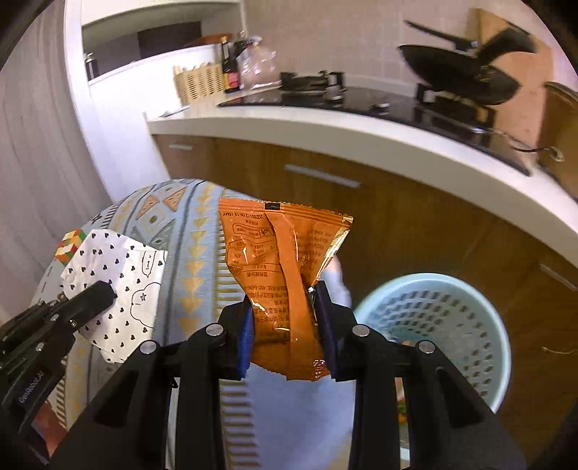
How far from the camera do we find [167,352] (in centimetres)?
6.8

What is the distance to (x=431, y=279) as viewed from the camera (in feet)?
0.953

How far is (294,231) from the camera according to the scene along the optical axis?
0.121 m

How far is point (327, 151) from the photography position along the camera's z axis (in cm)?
33.5

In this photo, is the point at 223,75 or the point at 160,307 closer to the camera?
the point at 160,307

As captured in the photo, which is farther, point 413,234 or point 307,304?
point 413,234

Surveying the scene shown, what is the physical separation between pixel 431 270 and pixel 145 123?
3.192 ft

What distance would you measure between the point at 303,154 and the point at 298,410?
0.376m

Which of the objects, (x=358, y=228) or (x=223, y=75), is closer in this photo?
(x=358, y=228)

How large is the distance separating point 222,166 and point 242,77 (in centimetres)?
52.2

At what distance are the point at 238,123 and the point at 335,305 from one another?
0.420 meters

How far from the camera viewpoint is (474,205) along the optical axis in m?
0.239

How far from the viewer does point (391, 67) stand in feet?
1.883

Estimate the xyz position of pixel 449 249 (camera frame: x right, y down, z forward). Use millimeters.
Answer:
(278, 25, 311)

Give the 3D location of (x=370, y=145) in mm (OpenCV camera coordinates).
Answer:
(116, -127, 284)

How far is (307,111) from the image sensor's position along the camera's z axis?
36.8 centimetres

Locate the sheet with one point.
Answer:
(118,288)

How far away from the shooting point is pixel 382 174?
0.314m
